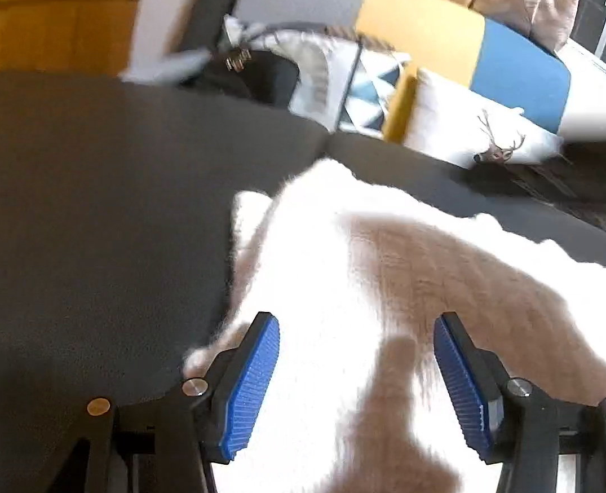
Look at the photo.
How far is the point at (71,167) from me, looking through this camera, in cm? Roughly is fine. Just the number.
25
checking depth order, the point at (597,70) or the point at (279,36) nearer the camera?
point at (279,36)
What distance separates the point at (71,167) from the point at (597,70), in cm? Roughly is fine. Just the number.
175
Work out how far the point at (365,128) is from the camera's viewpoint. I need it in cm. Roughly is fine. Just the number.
84
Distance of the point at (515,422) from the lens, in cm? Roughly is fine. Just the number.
6
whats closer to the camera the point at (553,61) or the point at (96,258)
point at (96,258)
